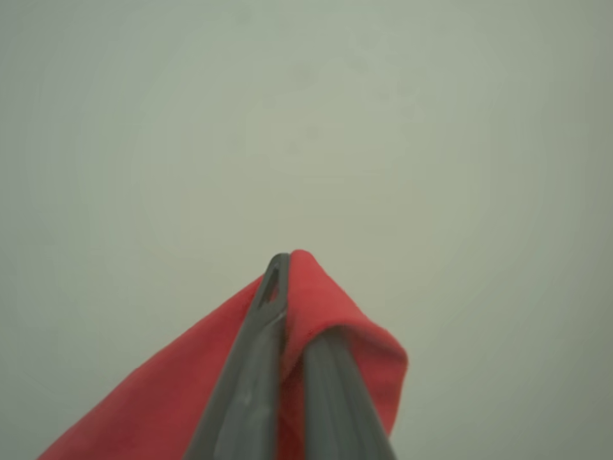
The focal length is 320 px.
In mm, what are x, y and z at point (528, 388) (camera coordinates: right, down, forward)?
(470, 334, 619)

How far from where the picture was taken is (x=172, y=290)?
55.3 centimetres

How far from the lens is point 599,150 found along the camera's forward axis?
54.0cm

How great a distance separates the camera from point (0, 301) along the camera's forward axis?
520 mm

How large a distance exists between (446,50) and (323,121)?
0.251 m

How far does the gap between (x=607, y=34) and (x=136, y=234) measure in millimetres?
891

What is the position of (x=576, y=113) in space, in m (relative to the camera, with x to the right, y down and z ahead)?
(0.470, -0.204, 0.539)

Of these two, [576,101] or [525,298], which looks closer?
[576,101]

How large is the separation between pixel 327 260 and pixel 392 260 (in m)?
0.126

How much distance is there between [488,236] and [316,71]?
1.478 ft

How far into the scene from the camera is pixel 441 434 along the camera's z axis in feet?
1.963

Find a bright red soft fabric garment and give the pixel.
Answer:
(370, 363)

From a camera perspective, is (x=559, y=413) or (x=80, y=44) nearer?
(x=80, y=44)

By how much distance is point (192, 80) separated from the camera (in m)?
0.559

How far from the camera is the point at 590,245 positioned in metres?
0.603

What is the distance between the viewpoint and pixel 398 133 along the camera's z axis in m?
0.588

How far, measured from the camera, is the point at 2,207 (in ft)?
1.726
